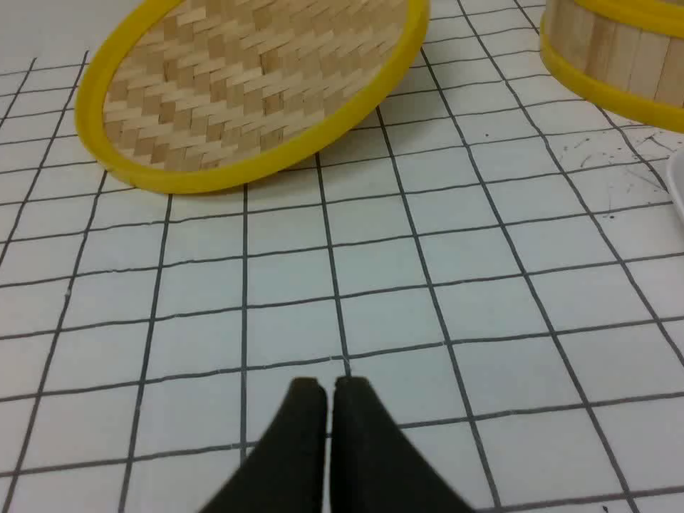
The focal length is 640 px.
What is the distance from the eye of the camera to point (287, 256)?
348 mm

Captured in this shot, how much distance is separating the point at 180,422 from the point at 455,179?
0.218 meters

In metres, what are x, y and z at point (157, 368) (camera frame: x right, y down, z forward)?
(-0.085, 0.052, 0.292)

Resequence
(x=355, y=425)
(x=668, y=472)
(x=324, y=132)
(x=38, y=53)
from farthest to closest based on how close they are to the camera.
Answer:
(x=38, y=53) → (x=324, y=132) → (x=668, y=472) → (x=355, y=425)

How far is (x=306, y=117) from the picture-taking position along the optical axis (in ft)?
1.241

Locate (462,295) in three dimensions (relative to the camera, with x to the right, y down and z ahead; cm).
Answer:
(6.0, 1.9, 32.5)

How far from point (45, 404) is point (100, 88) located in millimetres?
232

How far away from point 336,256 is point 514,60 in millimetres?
255

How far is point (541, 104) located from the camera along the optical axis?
452 millimetres

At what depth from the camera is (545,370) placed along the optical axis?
0.950 ft

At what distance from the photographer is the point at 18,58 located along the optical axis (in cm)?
53.9

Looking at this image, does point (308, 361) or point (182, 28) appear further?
point (182, 28)

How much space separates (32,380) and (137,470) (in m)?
0.074

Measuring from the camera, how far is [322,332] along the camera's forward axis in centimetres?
30.8

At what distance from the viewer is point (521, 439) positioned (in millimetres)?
262

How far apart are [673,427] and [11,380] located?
0.285 metres

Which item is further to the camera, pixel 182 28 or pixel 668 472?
pixel 182 28

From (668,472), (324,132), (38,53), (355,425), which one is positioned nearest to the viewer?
(355,425)

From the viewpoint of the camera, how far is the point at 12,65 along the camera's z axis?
530 mm

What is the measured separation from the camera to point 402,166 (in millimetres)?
406

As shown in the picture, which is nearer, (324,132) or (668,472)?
(668,472)

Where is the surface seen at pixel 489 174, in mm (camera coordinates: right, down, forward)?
(89, -49, 396)

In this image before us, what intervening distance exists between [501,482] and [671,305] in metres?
0.134
